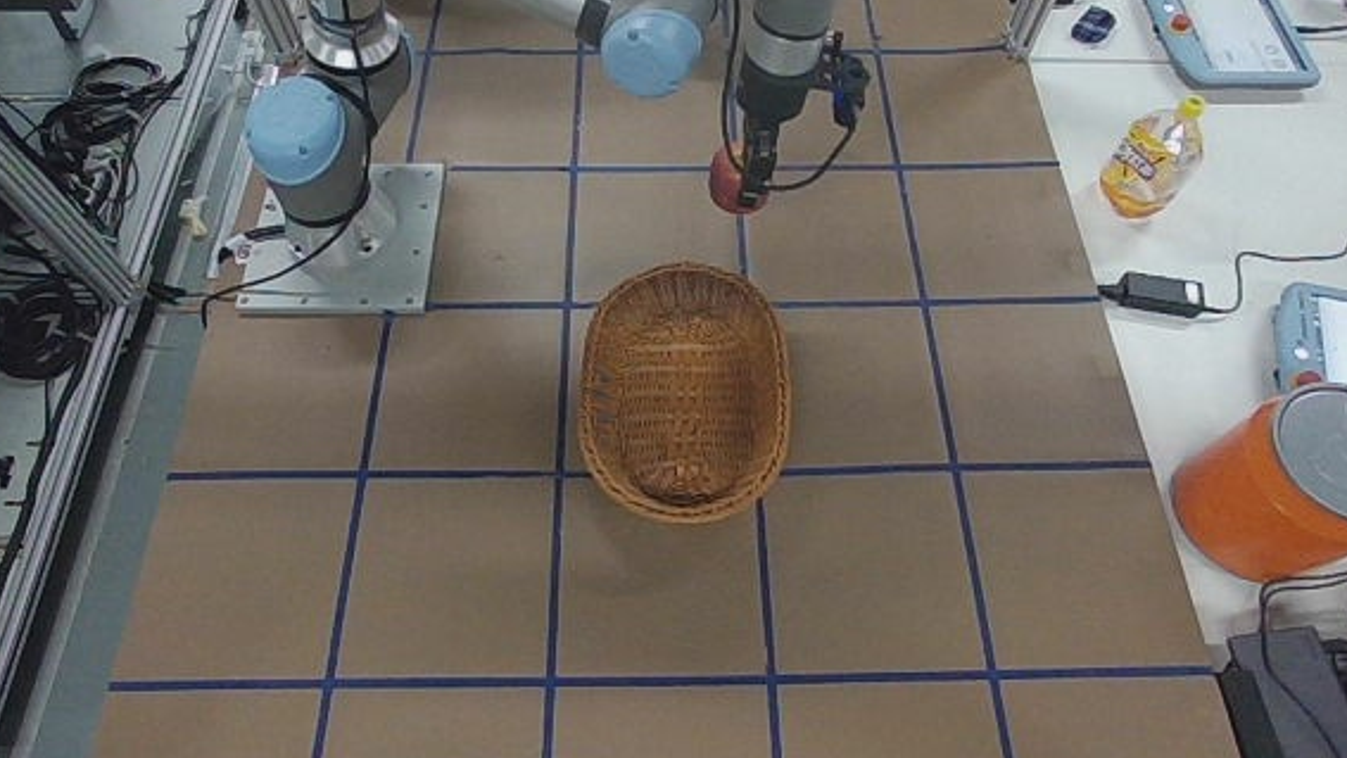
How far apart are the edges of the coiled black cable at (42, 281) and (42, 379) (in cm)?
23.6
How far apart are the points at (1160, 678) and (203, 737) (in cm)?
101.5
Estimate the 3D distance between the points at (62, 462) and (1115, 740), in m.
1.891
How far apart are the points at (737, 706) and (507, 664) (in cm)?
25.2
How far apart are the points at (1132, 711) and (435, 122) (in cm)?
119.0
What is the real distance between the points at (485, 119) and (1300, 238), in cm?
124.2
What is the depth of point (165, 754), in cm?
90.9
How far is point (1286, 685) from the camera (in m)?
0.924
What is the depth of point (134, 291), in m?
1.974
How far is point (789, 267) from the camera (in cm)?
121.3
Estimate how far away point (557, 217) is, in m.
1.257
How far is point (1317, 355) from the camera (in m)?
1.179
